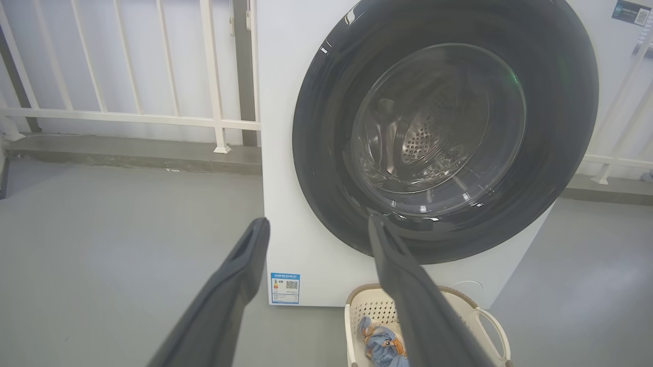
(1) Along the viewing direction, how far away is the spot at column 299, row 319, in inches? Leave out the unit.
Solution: 23.3
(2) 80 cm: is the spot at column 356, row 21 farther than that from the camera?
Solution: No.
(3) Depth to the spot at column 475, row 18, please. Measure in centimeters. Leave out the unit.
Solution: 31.8
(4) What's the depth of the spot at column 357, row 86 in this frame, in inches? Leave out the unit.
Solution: 14.8
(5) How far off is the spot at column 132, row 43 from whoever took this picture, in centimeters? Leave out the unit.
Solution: 96.3
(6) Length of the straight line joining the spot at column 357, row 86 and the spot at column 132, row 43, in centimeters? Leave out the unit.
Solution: 107.2
